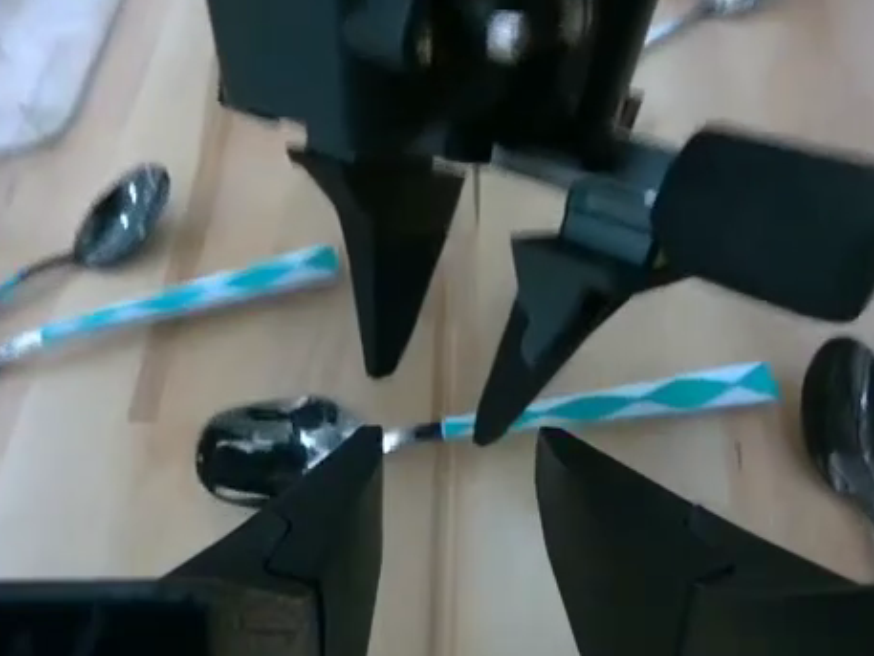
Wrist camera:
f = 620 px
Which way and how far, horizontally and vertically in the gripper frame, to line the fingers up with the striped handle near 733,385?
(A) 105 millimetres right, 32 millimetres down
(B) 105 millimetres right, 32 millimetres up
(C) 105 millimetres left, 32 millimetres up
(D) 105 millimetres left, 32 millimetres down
A
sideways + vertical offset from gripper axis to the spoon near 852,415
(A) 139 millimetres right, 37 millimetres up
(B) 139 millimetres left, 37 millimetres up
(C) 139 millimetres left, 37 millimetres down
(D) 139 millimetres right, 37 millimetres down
D
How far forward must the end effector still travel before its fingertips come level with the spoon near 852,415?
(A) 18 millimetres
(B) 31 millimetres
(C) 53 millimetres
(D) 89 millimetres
D
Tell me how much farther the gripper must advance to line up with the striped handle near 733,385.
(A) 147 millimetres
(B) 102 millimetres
B
